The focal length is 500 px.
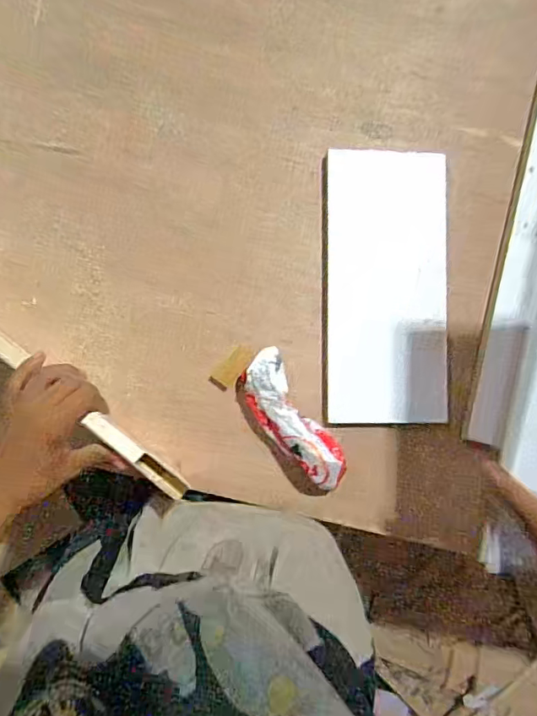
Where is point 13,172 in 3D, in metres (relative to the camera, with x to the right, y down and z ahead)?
(-0.330, -0.239, 0.641)

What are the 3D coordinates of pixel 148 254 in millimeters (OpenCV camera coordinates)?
(-162, -139, 669)

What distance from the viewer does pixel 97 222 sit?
65.8 cm

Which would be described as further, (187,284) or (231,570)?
(187,284)

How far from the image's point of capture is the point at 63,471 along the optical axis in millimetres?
466

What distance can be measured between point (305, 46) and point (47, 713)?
75.5 cm

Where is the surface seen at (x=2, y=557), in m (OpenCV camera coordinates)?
(-0.228, 0.171, 0.426)

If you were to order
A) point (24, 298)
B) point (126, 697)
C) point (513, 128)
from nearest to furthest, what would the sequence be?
point (126, 697) < point (24, 298) < point (513, 128)

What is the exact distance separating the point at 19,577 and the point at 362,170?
0.609 meters

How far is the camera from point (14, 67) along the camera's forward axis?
0.647m

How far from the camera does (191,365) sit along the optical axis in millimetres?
651

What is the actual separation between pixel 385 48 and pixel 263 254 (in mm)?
338

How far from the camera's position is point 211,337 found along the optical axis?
0.656 m

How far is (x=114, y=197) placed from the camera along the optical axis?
660mm

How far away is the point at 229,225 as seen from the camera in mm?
684

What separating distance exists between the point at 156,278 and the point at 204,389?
165mm

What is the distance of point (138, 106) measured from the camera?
0.659 meters

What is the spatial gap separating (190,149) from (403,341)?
1.264 ft

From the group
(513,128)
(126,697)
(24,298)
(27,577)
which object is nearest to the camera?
(126,697)

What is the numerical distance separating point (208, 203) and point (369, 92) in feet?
0.891

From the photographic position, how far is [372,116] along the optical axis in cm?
68.4

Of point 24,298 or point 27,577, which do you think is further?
point 24,298

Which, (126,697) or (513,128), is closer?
(126,697)
